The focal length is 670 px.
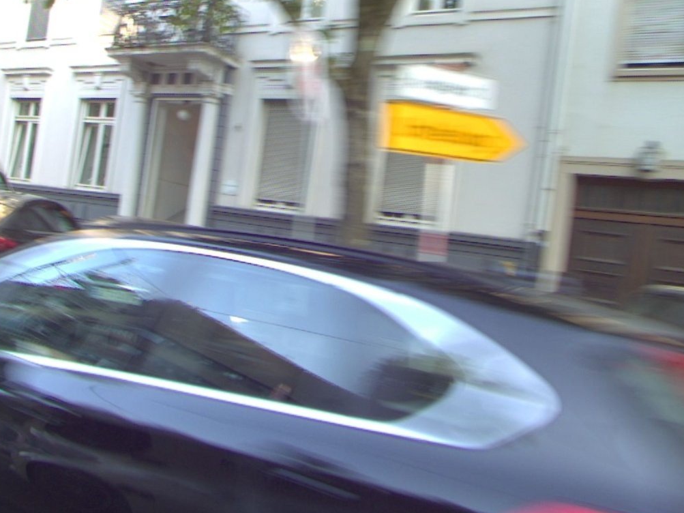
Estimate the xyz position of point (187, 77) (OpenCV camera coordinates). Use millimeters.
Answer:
(-3401, -3767, 14515)

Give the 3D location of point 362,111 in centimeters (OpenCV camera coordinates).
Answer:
(19, -137, 664)

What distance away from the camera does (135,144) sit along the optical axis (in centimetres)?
1492

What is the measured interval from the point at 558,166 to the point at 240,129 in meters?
6.49

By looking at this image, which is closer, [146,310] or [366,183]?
[146,310]

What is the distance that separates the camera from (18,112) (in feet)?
58.9

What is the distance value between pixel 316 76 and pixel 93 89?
12.9 metres

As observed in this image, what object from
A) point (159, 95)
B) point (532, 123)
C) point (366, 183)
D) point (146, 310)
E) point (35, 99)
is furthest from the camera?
point (35, 99)

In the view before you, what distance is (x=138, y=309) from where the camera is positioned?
387 centimetres

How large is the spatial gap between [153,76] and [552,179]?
9061 millimetres

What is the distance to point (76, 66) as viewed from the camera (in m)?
16.4

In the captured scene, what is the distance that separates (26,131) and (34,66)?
185 centimetres

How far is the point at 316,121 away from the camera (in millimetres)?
5206

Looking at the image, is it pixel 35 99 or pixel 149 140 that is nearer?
pixel 149 140

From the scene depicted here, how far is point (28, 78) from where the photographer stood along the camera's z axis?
17.3 meters

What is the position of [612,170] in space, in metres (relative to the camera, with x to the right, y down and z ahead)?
(4.12, -1.28, 10.61)

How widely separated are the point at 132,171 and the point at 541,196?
8.90 meters

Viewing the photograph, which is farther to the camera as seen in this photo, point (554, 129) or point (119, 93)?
point (119, 93)

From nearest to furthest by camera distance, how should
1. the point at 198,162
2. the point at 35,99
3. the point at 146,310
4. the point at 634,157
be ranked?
the point at 146,310 < the point at 634,157 < the point at 198,162 < the point at 35,99

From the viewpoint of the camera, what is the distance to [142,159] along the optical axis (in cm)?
1511

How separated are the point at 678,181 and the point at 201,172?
8770mm

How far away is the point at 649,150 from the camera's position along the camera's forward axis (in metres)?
10.1

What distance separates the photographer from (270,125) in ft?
45.5
